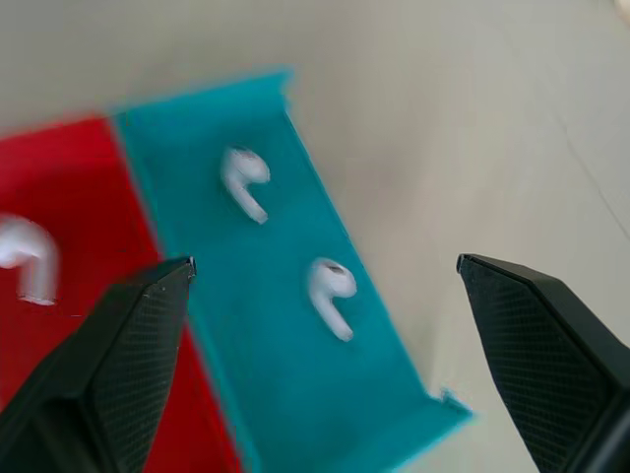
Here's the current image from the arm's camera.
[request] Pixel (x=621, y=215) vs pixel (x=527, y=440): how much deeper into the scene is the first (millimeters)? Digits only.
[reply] 164
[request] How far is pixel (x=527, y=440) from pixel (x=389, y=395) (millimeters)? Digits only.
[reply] 92
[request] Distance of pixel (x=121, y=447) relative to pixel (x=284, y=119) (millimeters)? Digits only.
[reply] 163
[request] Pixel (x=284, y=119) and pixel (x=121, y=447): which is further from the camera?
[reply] pixel (x=284, y=119)
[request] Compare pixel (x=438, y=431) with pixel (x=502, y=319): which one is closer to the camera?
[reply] pixel (x=502, y=319)
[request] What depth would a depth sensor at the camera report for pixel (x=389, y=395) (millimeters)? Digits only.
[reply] 160
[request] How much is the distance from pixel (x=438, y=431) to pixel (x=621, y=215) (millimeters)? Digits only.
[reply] 193
